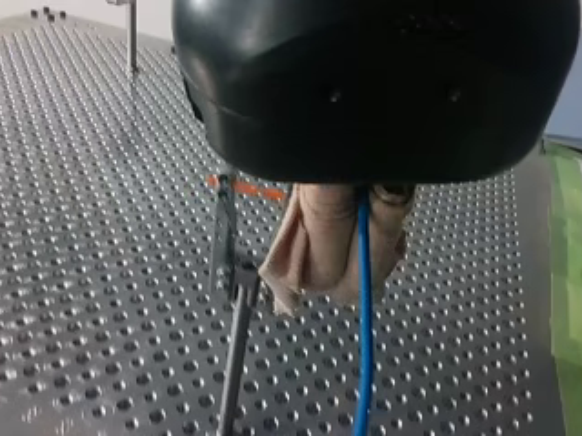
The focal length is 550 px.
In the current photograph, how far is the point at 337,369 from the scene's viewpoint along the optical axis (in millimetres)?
354

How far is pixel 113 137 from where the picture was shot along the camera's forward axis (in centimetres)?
58.8

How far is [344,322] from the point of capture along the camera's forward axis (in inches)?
15.57

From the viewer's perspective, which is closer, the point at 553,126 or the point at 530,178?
the point at 530,178

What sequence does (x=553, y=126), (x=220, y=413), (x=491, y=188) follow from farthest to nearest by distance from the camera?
1. (x=553, y=126)
2. (x=491, y=188)
3. (x=220, y=413)

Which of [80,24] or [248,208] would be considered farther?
[80,24]

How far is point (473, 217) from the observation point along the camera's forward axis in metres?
0.559

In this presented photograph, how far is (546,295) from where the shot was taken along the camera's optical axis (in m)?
0.461

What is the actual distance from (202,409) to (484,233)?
33.8cm

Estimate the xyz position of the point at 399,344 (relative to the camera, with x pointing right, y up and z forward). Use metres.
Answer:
(0.077, -0.090, 0.387)

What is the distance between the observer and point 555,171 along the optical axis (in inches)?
27.31

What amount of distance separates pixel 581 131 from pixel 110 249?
0.675 meters

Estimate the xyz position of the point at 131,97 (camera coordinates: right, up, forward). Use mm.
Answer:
(-192, 146, 683)

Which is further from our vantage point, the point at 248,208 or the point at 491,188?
the point at 491,188

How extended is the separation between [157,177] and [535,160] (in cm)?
48.4

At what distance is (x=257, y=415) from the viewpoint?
1.040 ft

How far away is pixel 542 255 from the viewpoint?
20.24 inches

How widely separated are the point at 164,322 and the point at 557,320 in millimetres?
303

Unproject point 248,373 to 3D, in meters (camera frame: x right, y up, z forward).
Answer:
(-0.027, -0.097, 0.342)

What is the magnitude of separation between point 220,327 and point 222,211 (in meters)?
0.178

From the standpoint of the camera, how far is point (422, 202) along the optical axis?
0.569m

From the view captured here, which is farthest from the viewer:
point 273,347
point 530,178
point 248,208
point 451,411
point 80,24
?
point 80,24

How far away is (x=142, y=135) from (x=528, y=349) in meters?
0.431
